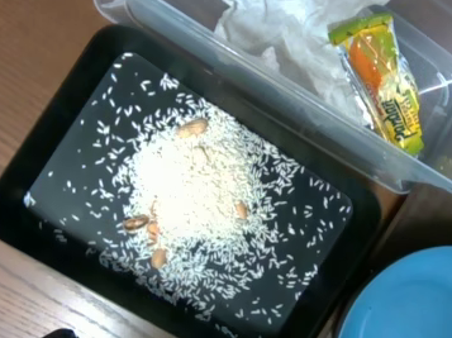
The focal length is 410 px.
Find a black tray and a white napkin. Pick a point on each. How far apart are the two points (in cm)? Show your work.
Black tray: pixel (27, 229), depth ≈ 33.7 cm
White napkin: pixel (285, 8), depth ≈ 33.3 cm
Gap across the image ≈ 27.9 cm
Depth gap = 33.7 − 33.3 = 0.4 cm
Total distance = √(gap across the image² + depth gap²) = √(27.9² + 0.4²) = 27.9 cm
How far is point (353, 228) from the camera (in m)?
0.386
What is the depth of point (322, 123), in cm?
33.1
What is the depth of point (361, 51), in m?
0.333
